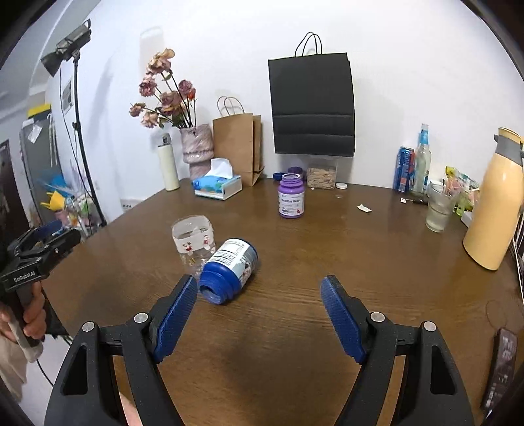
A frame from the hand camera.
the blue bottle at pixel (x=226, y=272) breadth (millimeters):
61
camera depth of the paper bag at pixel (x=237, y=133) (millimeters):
676
